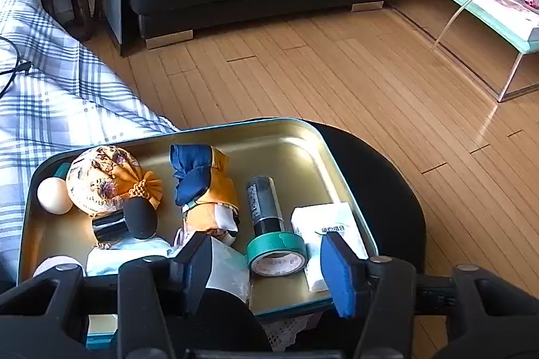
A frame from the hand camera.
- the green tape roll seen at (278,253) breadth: 5 cm
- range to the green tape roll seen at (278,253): 32 cm
